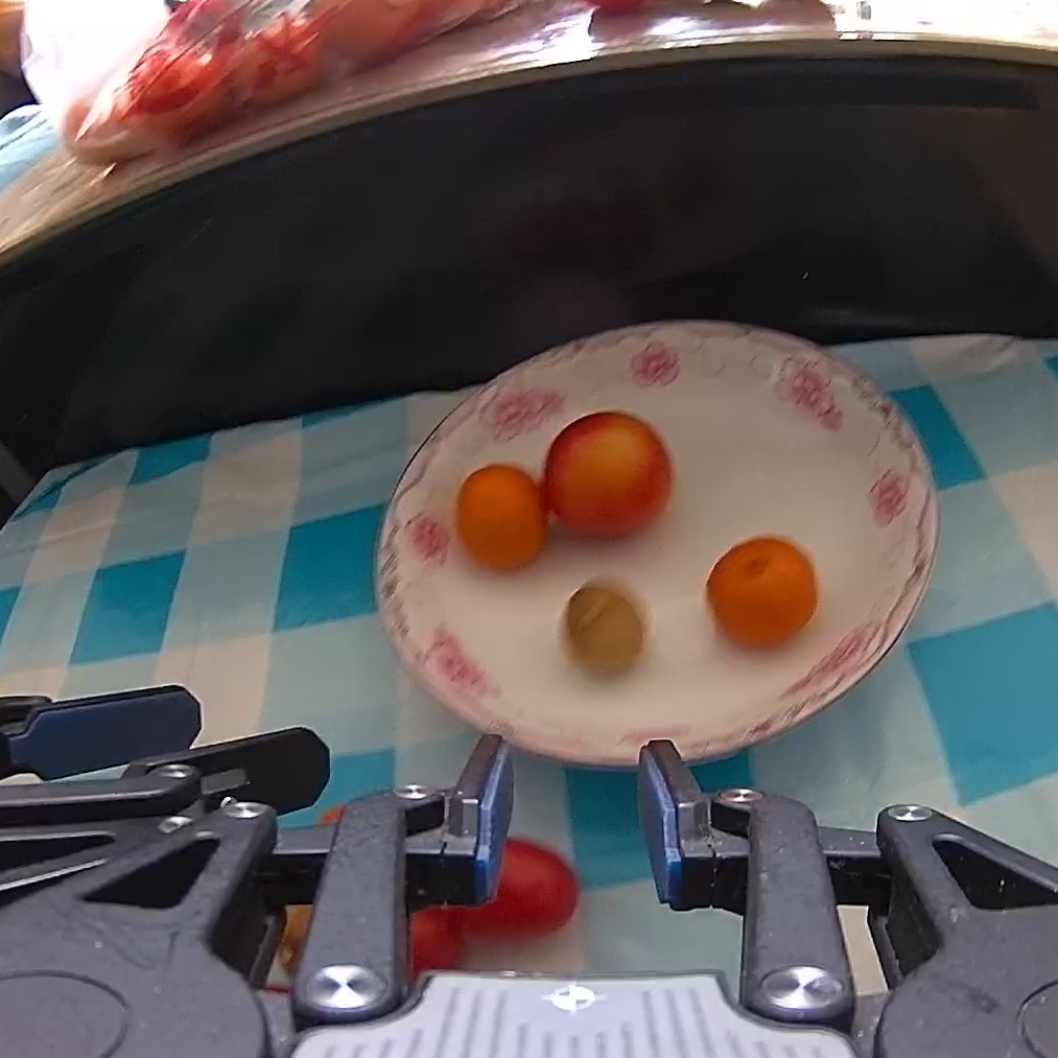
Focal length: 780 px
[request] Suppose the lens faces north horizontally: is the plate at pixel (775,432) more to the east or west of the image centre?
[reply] east
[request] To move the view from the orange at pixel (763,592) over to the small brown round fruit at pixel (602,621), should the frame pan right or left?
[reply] left
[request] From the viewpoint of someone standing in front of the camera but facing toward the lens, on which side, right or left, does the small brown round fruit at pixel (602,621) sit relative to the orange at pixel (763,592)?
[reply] right
